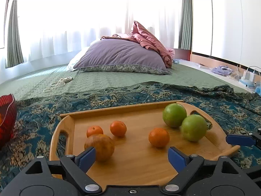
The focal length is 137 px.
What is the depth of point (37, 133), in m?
0.274
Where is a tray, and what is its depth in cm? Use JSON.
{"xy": [133, 170], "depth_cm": 21.3}
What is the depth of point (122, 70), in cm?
87.4
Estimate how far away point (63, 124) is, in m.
0.279
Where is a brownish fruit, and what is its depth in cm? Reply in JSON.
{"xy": [100, 147], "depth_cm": 20.1}
